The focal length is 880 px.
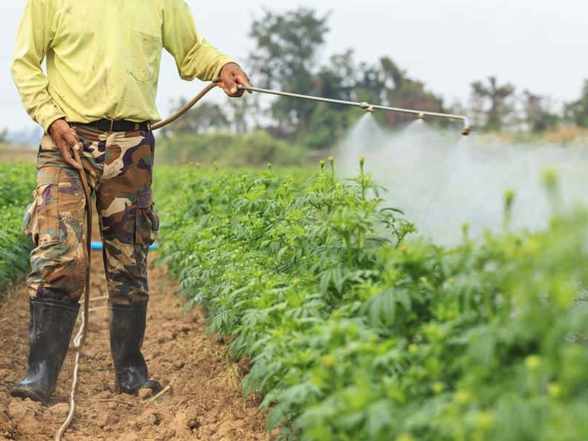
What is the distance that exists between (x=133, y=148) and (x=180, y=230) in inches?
88.5

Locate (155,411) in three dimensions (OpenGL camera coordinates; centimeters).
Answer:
(-66, -91, -418)

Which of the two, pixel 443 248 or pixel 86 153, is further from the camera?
pixel 86 153

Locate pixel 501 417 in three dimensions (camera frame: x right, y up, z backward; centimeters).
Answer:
(48, -46, -203)

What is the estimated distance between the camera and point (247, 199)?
4.99 meters

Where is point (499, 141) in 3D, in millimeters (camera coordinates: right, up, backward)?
(2304, 889, -9849)

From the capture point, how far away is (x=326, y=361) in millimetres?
2438

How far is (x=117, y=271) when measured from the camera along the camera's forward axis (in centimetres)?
458

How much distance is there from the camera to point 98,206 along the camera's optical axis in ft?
14.8

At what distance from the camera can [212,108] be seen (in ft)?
121

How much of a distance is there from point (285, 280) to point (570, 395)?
1.60m

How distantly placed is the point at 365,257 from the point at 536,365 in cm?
130

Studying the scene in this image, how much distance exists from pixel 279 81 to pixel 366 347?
35759 mm

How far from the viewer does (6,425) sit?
375 centimetres

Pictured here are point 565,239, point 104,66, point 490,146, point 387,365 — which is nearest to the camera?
point 565,239

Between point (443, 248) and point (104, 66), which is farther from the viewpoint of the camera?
point (104, 66)

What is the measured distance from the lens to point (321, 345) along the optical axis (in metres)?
2.78

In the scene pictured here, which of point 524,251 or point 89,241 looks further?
point 89,241

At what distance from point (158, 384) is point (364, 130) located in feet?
5.57

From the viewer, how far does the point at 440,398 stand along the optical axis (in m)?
2.27

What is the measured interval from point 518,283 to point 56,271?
258cm

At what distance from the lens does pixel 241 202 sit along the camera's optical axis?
4943mm

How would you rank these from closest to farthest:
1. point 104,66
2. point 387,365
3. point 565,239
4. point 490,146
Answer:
point 565,239 → point 387,365 → point 104,66 → point 490,146
